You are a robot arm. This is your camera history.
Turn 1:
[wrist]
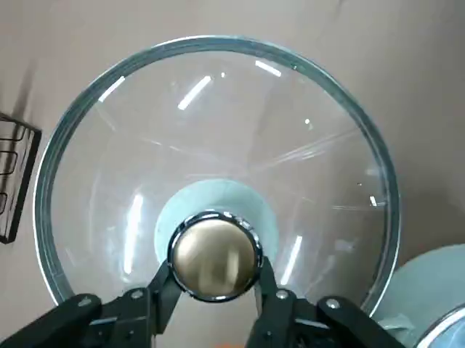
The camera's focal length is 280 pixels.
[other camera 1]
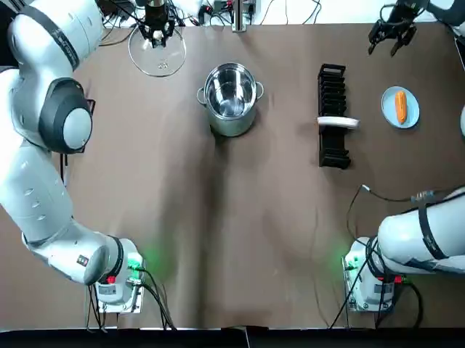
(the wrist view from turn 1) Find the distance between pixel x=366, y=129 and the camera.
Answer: Depth: 16.7 centimeters.
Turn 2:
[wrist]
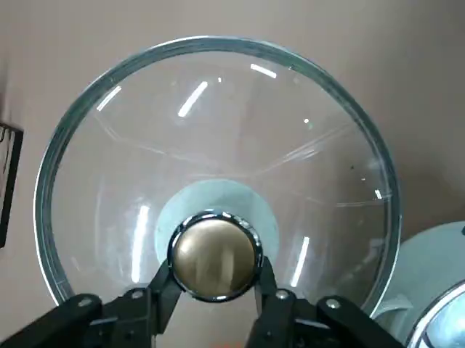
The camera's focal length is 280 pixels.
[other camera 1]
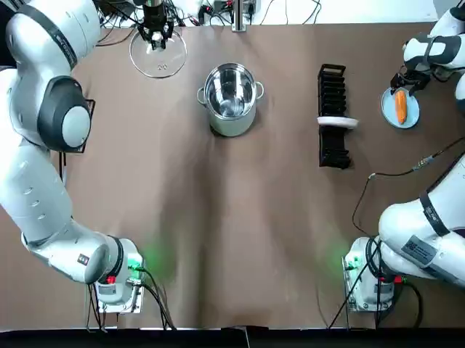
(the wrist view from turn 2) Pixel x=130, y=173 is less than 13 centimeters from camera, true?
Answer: No.
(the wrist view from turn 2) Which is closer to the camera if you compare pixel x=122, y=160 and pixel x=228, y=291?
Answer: Pixel x=228, y=291 sits closer.
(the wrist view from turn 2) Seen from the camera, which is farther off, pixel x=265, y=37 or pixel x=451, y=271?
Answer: I think pixel x=265, y=37.
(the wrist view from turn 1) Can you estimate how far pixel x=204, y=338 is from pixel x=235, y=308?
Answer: Looks like 7.7 centimeters.
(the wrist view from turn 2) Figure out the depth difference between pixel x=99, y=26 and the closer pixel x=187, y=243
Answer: Just about 30.4 centimeters.
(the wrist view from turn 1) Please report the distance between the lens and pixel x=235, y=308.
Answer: Close to 44.0 centimeters.
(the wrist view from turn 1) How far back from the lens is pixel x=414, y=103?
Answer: Roughly 36.5 centimeters.
